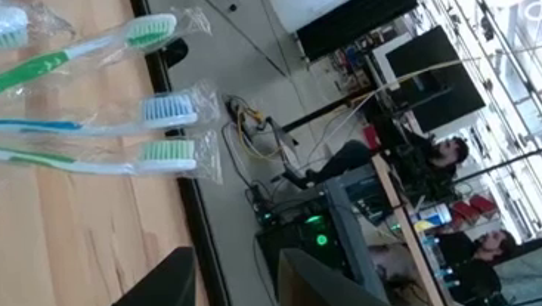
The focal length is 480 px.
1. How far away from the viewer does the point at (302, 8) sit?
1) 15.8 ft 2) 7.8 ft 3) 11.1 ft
1
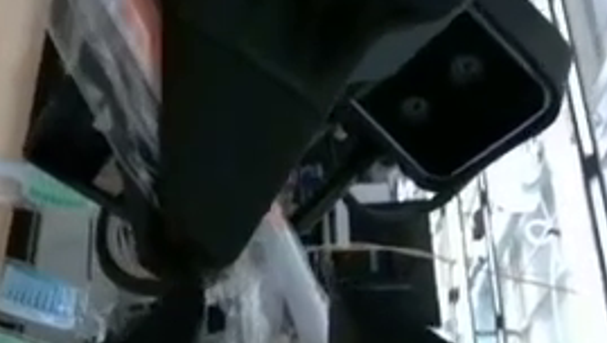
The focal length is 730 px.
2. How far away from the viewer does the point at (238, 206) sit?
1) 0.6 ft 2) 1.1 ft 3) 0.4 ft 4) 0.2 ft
3
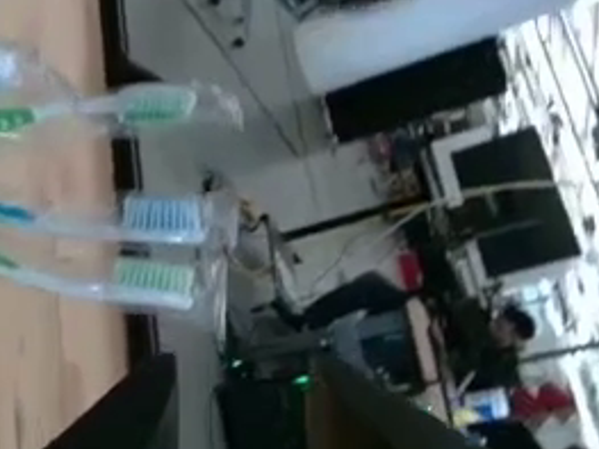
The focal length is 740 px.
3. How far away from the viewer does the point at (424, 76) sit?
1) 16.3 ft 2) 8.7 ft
1
